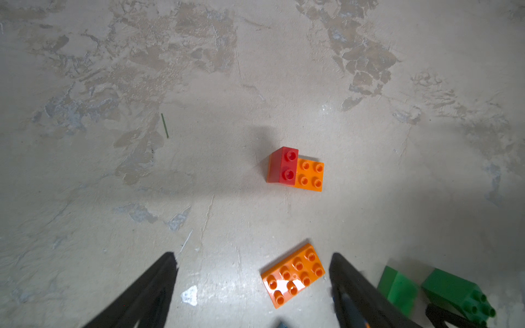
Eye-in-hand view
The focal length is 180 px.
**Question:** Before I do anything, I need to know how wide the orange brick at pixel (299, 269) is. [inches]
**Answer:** 1.4 inches.

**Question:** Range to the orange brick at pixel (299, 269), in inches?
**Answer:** 7.5 inches.

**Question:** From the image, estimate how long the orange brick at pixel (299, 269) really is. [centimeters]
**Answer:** 6.2 centimeters.

